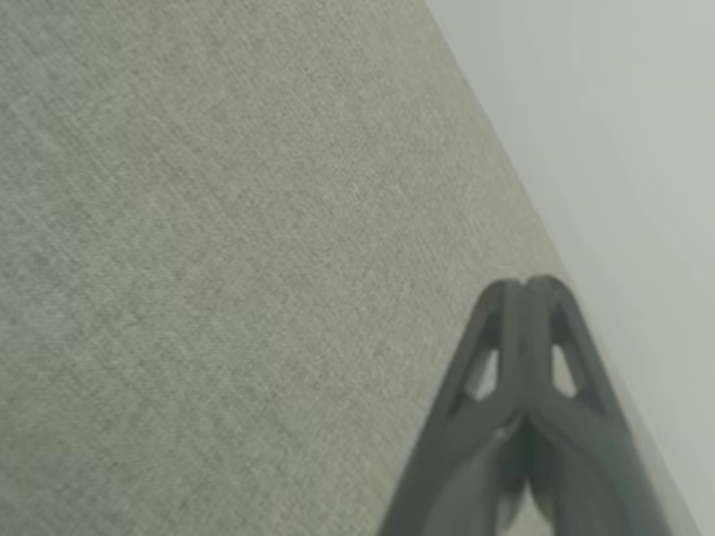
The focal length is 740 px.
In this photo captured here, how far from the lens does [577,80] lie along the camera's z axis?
59.5 cm

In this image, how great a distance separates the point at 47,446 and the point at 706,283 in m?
0.641

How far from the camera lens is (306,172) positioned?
25.7 cm

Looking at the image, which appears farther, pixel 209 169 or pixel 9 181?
pixel 209 169

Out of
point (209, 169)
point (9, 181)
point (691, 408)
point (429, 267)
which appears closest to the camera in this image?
point (9, 181)

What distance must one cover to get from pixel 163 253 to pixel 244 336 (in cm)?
3.2

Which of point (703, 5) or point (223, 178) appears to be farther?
point (703, 5)

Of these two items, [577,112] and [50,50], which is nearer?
[50,50]

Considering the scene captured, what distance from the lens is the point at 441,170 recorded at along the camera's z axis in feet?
1.089

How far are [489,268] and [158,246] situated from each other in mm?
175

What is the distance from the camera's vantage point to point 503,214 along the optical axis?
1.226 ft

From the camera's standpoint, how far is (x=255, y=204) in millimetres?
235

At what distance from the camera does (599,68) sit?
582mm

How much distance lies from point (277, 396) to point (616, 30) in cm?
46.5

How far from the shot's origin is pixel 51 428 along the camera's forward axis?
17.7cm

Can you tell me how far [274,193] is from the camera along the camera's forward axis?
0.794 ft

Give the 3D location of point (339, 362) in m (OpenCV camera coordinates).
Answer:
(-0.005, 0.029, 0.244)

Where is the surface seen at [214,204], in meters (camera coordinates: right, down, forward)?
(-0.038, -0.018, 0.223)

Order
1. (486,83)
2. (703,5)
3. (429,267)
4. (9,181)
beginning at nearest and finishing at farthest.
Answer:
(9,181) < (429,267) < (703,5) < (486,83)

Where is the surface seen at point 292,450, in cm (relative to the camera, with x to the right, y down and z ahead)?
(-1.7, 5.2, 22.2)

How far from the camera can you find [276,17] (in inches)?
10.58

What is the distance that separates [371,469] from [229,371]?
6.0 centimetres

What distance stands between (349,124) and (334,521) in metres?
0.142
